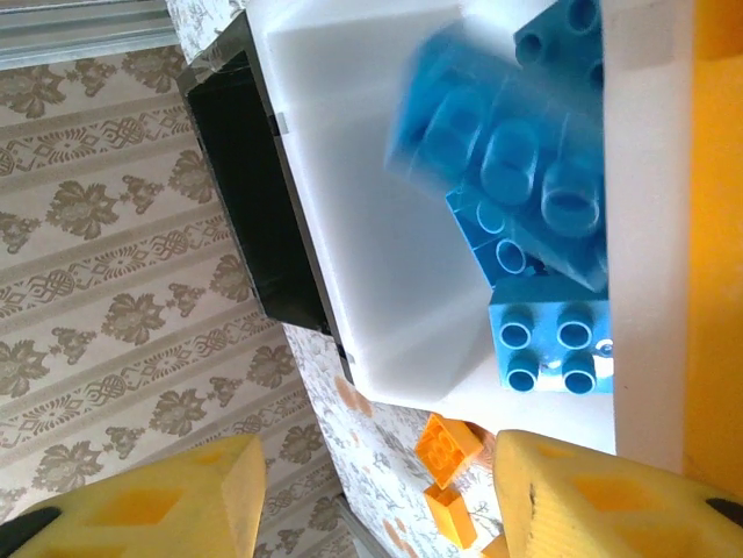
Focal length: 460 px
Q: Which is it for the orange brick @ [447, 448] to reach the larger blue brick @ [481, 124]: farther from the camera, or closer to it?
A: Closer
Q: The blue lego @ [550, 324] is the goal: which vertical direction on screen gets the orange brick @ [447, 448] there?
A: Up
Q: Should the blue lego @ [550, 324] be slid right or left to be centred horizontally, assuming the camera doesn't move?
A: Left
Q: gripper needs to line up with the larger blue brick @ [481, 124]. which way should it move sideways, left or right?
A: Right
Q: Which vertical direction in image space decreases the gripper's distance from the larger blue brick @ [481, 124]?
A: Up
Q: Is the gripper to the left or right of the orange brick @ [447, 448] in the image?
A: Left
